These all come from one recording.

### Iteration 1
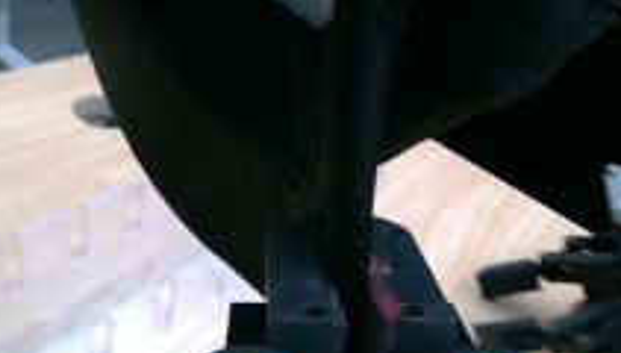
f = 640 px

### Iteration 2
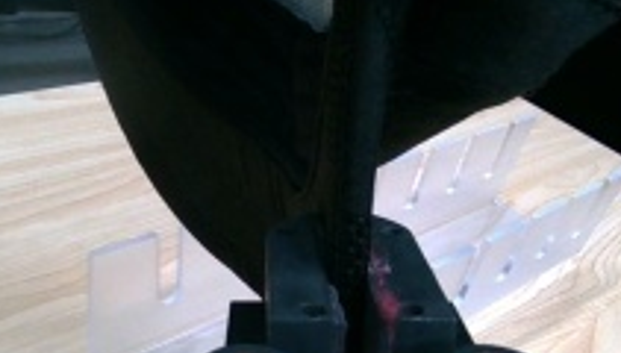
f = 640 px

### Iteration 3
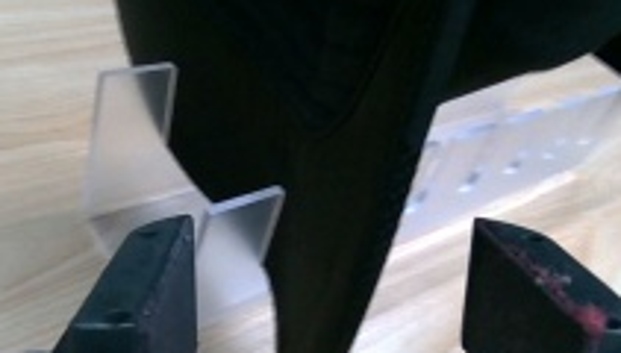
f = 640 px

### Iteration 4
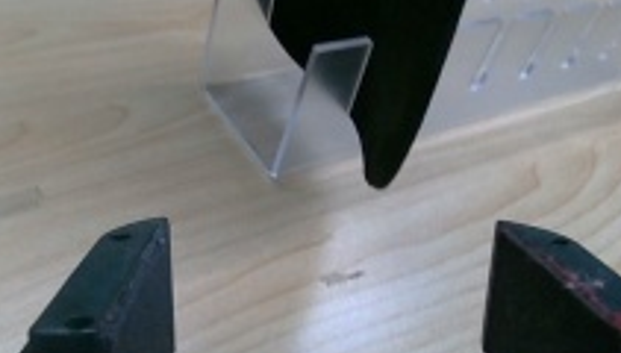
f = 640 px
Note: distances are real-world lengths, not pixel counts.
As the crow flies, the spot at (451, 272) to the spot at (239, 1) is 14.6 cm.
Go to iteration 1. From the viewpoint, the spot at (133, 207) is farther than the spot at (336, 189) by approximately 27.5 cm.
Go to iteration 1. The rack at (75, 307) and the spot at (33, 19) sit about 213.5 cm from each other.
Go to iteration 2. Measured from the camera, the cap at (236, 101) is 11.9 cm away.
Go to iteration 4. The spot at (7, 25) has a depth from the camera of 29.7 cm.
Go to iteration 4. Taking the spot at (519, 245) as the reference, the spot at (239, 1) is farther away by 18.5 cm.
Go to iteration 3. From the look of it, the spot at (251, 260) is 21.2 cm from the camera.
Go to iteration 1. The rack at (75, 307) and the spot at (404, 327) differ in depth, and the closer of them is the spot at (404, 327).
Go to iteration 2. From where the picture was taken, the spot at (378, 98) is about 8.2 cm away.
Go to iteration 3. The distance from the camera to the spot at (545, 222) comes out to 35.1 cm.
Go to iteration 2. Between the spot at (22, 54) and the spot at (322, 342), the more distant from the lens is the spot at (22, 54).
